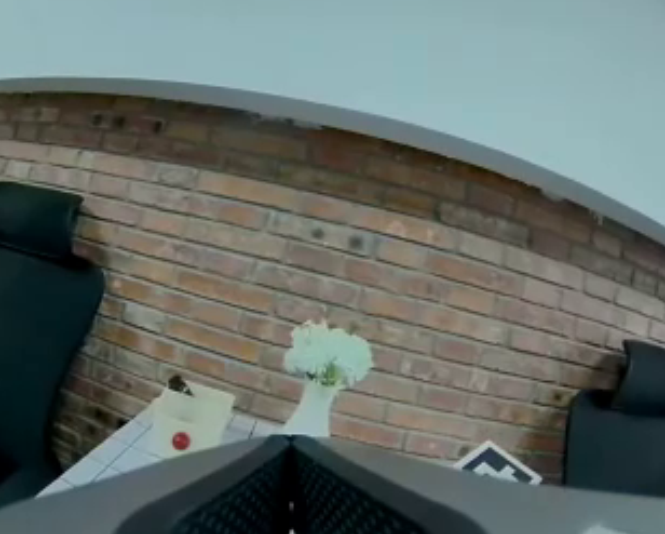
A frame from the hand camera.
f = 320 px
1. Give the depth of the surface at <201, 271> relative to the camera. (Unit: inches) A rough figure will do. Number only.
28
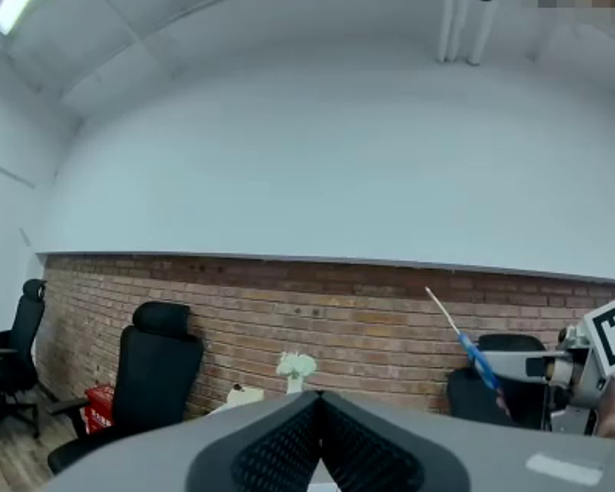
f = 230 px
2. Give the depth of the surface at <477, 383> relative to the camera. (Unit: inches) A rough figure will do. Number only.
27
